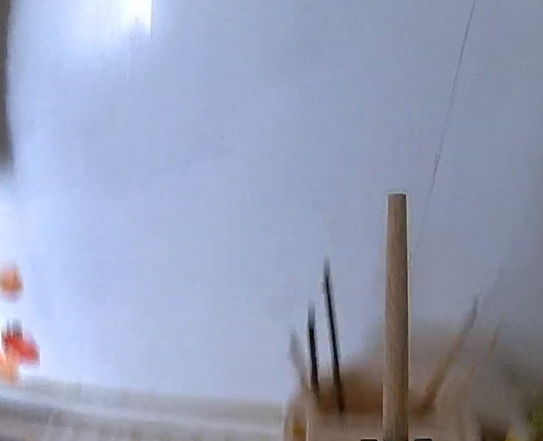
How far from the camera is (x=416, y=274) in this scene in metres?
0.340

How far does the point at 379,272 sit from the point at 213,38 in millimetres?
215

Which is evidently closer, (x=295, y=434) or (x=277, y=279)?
(x=295, y=434)

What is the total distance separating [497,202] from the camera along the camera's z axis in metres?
0.302

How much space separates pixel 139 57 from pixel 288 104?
108 mm

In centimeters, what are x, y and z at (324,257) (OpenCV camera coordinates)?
(4.0, 2.8, 34.3)

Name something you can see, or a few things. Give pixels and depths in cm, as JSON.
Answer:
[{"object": "wooden chopstick", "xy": [396, 335], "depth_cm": 11.8}]

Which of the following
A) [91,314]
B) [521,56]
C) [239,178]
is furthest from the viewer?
[91,314]

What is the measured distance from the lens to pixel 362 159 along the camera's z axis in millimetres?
303

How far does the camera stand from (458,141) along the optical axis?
0.286 metres

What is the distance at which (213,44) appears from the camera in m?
0.277

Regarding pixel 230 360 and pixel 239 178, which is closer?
pixel 239 178

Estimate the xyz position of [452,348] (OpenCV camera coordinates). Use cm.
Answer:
(16.1, 11.3, 36.8)

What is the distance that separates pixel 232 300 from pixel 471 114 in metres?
0.235

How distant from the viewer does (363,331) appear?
37.3 centimetres

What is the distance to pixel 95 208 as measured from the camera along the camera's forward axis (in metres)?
0.342

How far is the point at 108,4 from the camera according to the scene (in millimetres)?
266

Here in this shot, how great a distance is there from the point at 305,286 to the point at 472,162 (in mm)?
160
